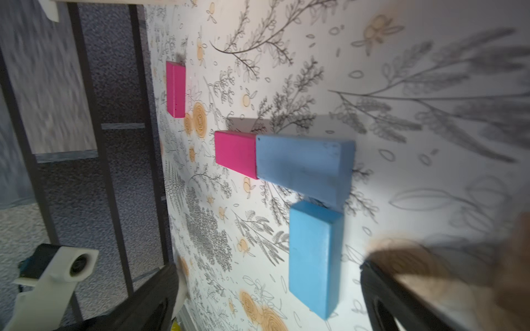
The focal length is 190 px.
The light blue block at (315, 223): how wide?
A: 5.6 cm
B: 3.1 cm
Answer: B
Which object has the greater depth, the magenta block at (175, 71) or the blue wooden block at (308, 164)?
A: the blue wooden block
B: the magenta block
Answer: B
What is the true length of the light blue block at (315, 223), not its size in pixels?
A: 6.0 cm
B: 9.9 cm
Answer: A
